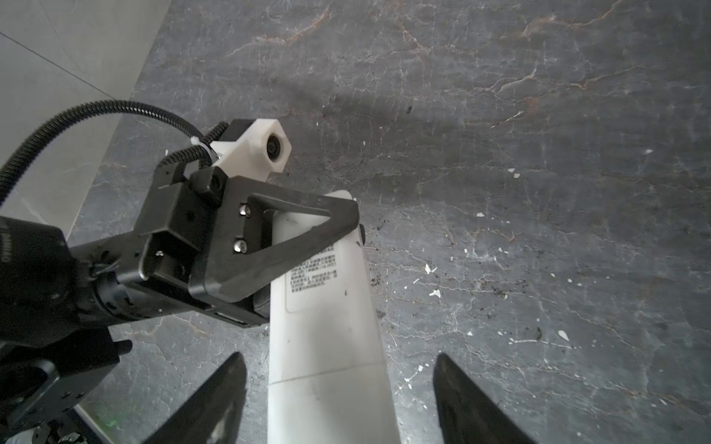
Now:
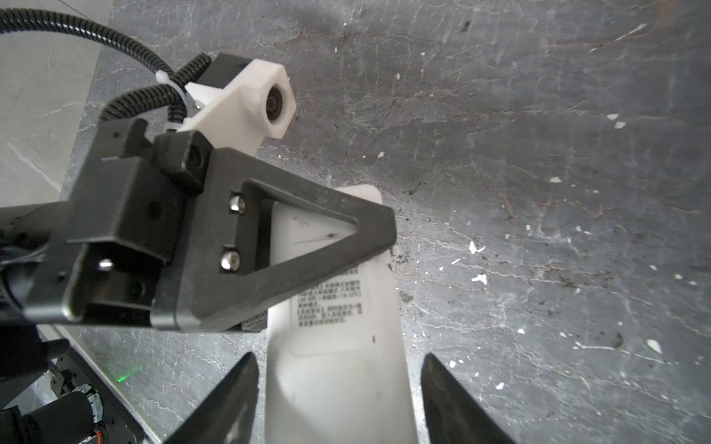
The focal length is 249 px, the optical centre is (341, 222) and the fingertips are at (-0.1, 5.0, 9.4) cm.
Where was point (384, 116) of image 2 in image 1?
[355, 172]
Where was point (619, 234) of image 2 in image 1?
[527, 252]
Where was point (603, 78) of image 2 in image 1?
[502, 144]
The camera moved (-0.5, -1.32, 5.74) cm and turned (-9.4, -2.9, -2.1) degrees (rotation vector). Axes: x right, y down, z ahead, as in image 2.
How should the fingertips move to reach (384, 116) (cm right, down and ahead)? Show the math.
In image 1: (355, 172)
Lens distortion: small
Without the rotation = (355, 172) rotated by (9.4, 2.9, 2.1) degrees = (371, 128)
Shift in x = 371 − 384 = -13 px
Pixels from centre = 371 − 341 = 30 px
Depth = (focal length × move right − pixels from centre × move ahead) / shift = (249 × (-0.5) − 30 × 5.74) / (-13) = (-124.5 − 172.2) / (-13) = -296.7 / (-13) = 22.8 cm
Right of the camera ≈ 4.0 cm
Down from the camera ≈ -9.1 cm
Offset = (right, down, depth) − fingertips = (4.0, -9.1, 22.8) − (-0.1, 5.0, 9.4) = (4.1, -14.1, 13.4) cm
Would the fingertips close on that exact spot? no
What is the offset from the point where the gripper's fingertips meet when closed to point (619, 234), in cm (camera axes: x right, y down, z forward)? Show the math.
In image 1: (527, 252)
Lens distortion: small
Without the rotation = (527, 252) rotated by (9.4, 2.9, 2.1) degrees = (545, 219)
Shift in x = 545 − 619 = -74 px
Pixels from centre = 545 − 341 = 204 px
Depth = (focal length × move right − pixels from centre × move ahead) / shift = (249 × (-0.5) − 204 × 5.74) / (-74) = (-124.5 − 1170.96) / (-74) = -1295.46 / (-74) = 17.5 cm
Right of the camera ≈ 19.7 cm
Down from the camera ≈ 0.8 cm
Offset = (right, down, depth) − fingertips = (19.7, 0.8, 17.5) − (-0.1, 5.0, 9.4) = (19.8, -4.2, 8.1) cm
Would the fingertips close on that exact spot? no
